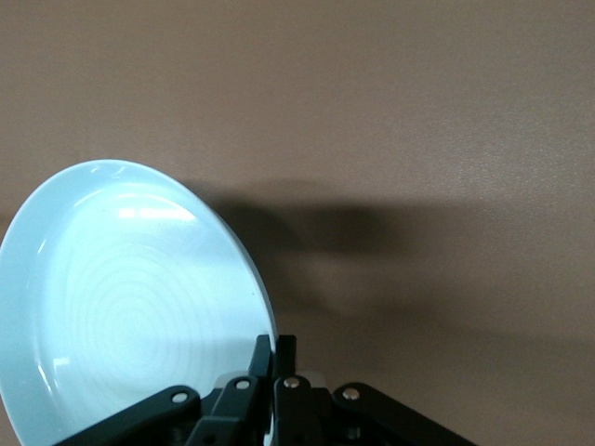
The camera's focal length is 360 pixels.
Could you estimate how far the surface at (x=160, y=357) is from the camera? Write numbers in words. Nineteen centimetres
Camera-to-pale blue plate located at (x=122, y=297) range? Write numbers in words. Nineteen centimetres
Could you check if the surface at (x=18, y=263) is closer to the camera than 11 centimetres? Return a boolean. False
Is the gap between the camera and the surface at (x=398, y=386) smaller than 30 centimetres? Return a boolean. True
Estimate the distance from the camera to the surface at (x=53, y=426). Write numbers in words. Twenty centimetres
